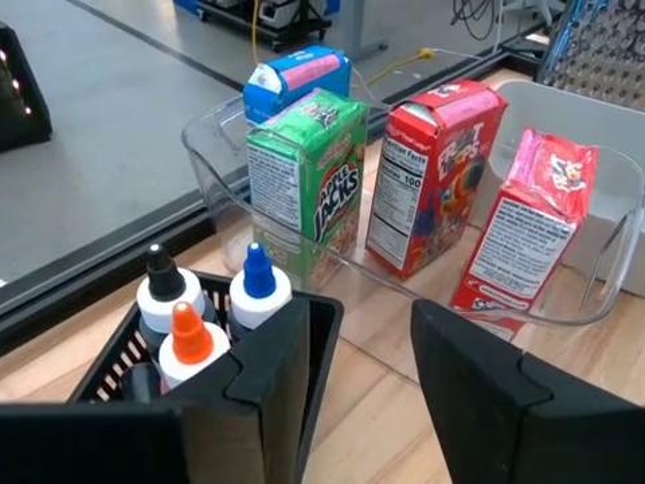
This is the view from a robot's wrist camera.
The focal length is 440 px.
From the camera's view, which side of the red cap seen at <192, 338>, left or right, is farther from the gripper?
left

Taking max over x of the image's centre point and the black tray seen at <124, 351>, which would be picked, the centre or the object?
the centre

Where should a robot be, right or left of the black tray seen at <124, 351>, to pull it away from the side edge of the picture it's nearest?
right

